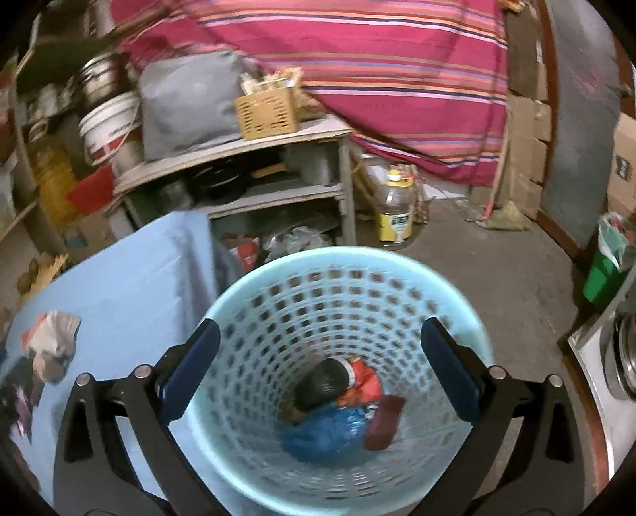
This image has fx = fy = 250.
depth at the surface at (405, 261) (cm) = 24.0
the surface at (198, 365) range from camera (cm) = 8.3
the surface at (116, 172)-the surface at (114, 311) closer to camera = surface at (114, 311)
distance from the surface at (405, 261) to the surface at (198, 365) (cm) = 21.2
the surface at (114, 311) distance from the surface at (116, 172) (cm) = 80.5
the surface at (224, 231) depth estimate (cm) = 95.6
